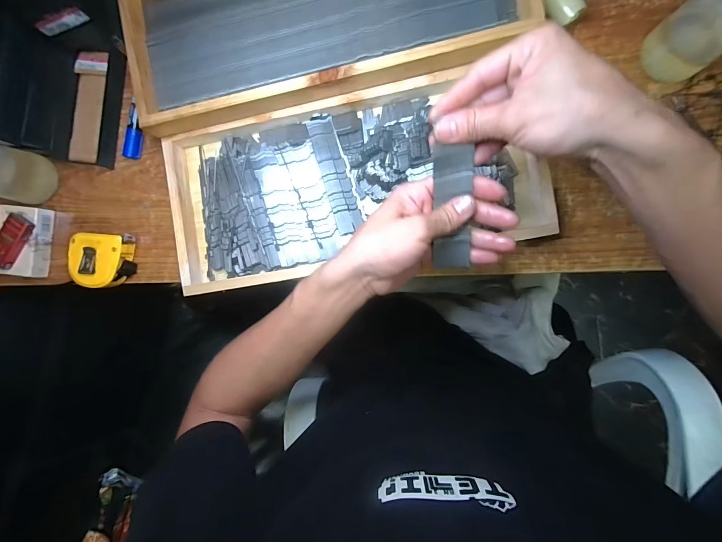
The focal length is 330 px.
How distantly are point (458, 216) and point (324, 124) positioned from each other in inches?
8.15

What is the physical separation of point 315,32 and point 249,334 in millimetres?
338

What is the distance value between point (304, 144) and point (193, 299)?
581 millimetres

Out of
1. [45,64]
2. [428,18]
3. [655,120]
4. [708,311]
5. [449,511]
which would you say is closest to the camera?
[655,120]

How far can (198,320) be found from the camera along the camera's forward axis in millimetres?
846

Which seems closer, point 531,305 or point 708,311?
point 708,311

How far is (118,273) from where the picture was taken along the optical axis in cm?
41.4

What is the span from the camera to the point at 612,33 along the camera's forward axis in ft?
1.207

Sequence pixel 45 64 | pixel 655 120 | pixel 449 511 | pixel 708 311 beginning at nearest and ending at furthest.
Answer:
pixel 655 120 < pixel 449 511 < pixel 708 311 < pixel 45 64

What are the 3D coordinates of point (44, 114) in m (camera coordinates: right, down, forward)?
(-0.387, -0.191, 0.402)

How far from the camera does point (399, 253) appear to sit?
0.866ft

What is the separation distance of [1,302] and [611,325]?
5.033ft

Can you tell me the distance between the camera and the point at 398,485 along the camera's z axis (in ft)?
0.805

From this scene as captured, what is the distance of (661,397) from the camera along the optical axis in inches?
18.85

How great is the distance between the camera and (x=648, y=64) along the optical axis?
365 mm

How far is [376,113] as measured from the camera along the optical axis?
0.396 meters

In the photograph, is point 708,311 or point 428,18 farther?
point 428,18

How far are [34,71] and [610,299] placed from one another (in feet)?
4.500

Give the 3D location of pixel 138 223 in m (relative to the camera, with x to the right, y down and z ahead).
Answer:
(-0.293, -0.062, 0.434)

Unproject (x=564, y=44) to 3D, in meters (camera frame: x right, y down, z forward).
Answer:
(0.128, -0.142, 0.207)

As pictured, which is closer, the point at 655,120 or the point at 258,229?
the point at 655,120

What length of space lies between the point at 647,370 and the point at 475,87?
0.520 m

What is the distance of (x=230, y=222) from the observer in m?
0.399
